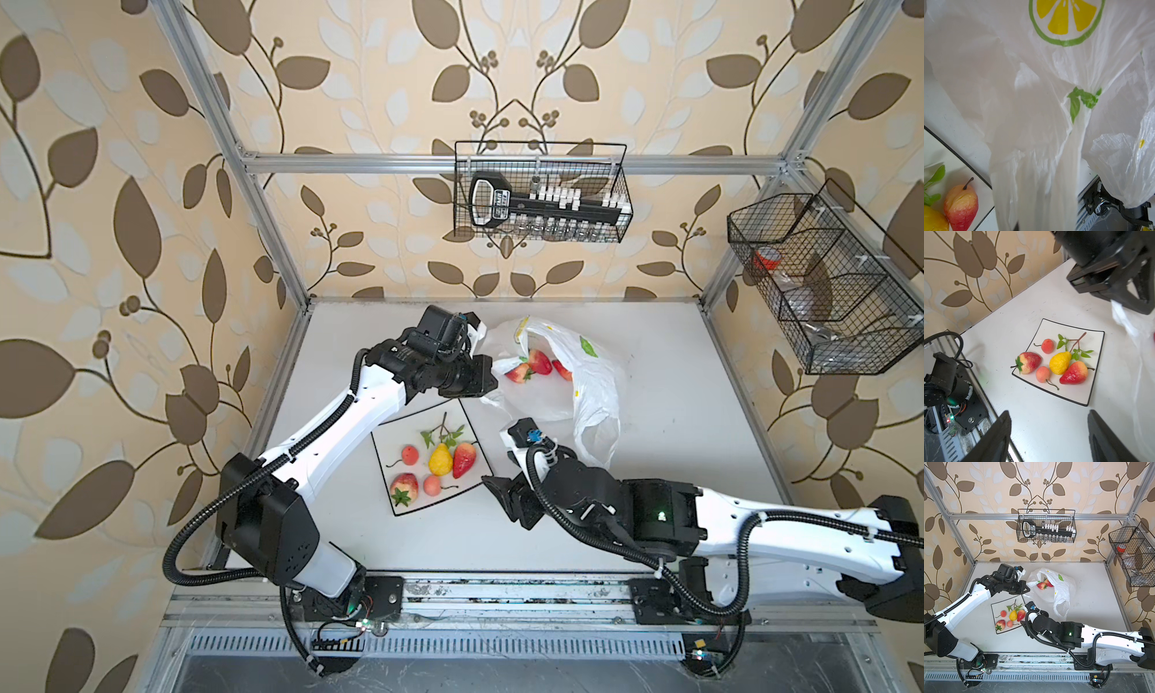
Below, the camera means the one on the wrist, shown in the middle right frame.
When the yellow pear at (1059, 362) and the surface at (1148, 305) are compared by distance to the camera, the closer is the surface at (1148, 305).
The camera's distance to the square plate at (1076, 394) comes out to 322 mm.
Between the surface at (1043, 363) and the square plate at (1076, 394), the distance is 122 mm.
